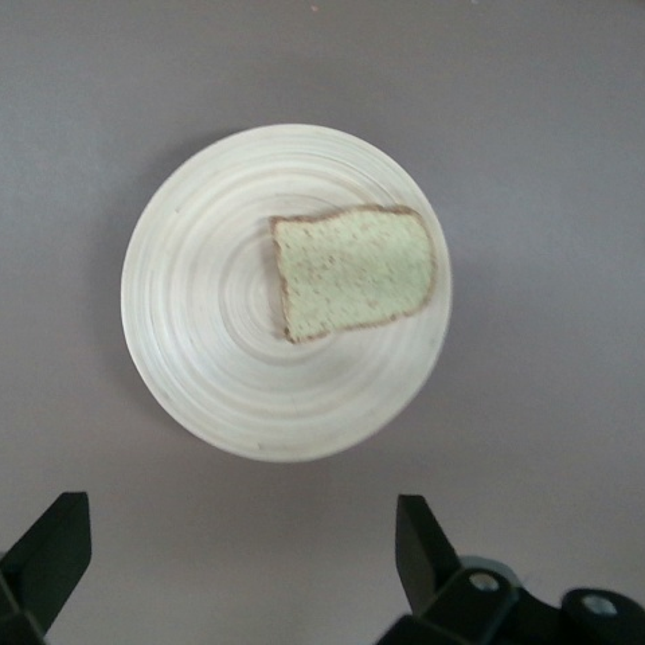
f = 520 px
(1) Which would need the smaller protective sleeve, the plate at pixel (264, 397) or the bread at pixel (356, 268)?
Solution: The bread.
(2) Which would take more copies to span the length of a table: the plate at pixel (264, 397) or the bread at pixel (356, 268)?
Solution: The bread.
